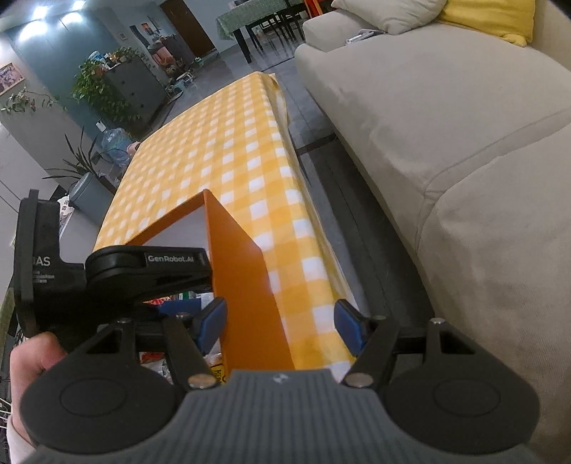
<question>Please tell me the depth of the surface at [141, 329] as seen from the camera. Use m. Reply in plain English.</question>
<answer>Along the camera's viewing axis, the surface at [141, 329] is 0.082 m out.</answer>
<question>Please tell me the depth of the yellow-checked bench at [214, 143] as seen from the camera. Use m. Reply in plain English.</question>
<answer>Along the camera's viewing axis, the yellow-checked bench at [214, 143] is 0.590 m out.</answer>
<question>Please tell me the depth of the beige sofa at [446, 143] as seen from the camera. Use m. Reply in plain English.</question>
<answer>Along the camera's viewing axis, the beige sofa at [446, 143] is 0.316 m out.</answer>
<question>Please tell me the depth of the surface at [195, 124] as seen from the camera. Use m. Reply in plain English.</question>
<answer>Along the camera's viewing axis, the surface at [195, 124] is 0.747 m out.</answer>
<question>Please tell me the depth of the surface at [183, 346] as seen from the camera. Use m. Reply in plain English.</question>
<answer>Along the camera's viewing axis, the surface at [183, 346] is 0.070 m out.</answer>
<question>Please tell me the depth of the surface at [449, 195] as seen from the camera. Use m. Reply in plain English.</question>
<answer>Along the camera's viewing axis, the surface at [449, 195] is 0.294 m out.</answer>
